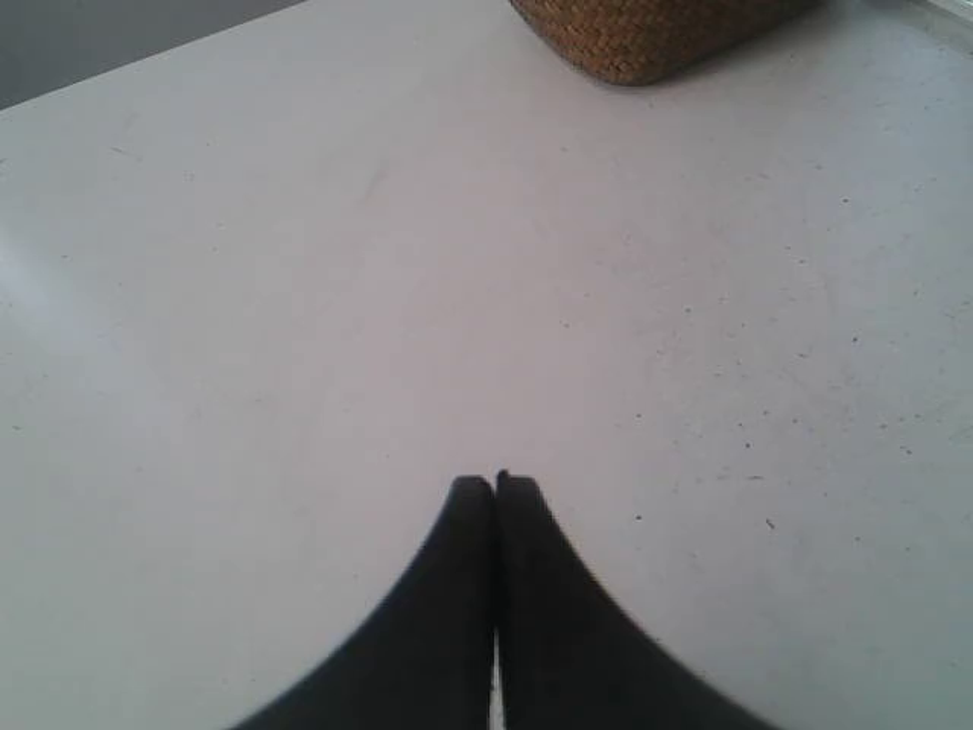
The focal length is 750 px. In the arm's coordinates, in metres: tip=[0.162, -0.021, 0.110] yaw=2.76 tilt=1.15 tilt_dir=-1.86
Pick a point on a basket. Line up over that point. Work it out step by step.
Basket: at (654, 37)
Spot straight below the gripper: below the image
Error right in the image: about 0.072 m
Error up in the image: about 0.325 m
Image right, in the arm's axes = (cos(yaw), sin(yaw)) = (cos(2.76), sin(2.76)) = (-0.928, 0.372)
Image up, in the arm's axes = (-sin(yaw), cos(yaw)) = (-0.372, -0.928)
Move = error right * image right + error up * image up = 0.072 * (-0.928, 0.372) + 0.325 * (-0.372, -0.928) = (-0.188, -0.275) m
New position = tip + move = (0.162, -0.021) + (-0.188, -0.275) = (-0.026, -0.296) m
Distance to move = sqrt((-0.188)^2 + (-0.275)^2) = 0.333 m
Lined up before the move (within 0.02 m)? 0.333 >= 0.02, so no
